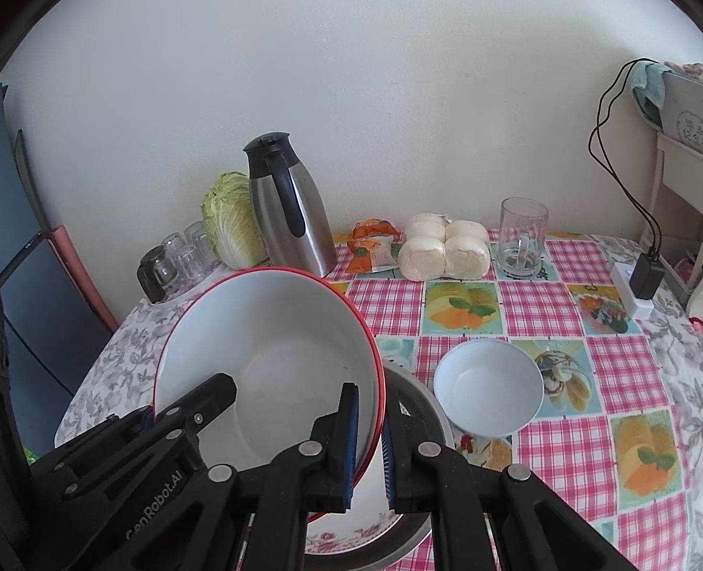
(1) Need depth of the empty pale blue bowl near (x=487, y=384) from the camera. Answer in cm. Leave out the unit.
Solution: 27.7
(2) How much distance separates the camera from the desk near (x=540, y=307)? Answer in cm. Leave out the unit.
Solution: 36.8
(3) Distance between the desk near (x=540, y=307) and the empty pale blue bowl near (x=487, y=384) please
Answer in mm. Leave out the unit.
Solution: 179
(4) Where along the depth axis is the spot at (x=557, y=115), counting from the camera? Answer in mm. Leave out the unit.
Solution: 404
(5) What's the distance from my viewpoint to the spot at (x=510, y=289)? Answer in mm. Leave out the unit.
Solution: 416
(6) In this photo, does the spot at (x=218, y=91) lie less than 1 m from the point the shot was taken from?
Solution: yes
